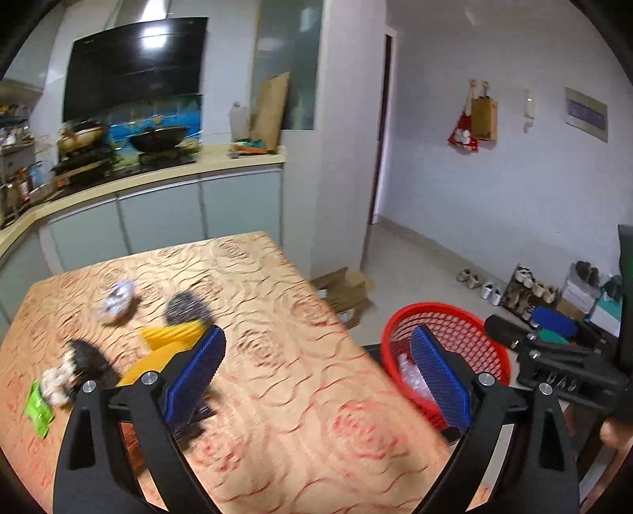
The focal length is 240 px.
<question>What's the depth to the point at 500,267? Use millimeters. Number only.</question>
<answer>1535</answer>
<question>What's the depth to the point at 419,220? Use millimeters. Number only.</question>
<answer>2117</answer>
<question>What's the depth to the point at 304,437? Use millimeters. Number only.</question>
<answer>183</answer>
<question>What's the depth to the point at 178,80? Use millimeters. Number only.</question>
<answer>892</answer>
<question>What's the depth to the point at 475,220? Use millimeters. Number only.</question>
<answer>1649</answer>
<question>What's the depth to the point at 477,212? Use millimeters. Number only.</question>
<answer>1610</answer>
